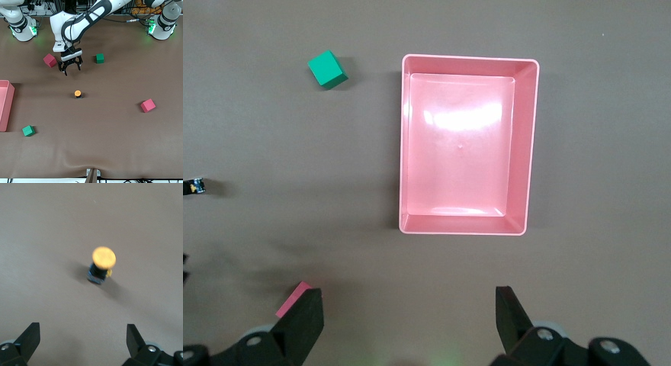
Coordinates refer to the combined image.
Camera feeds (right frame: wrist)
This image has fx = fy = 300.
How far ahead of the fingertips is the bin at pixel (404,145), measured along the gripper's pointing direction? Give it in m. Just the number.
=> 0.427
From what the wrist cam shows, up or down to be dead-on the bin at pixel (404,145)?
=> up
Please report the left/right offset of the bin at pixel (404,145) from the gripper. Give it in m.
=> left by 0.033
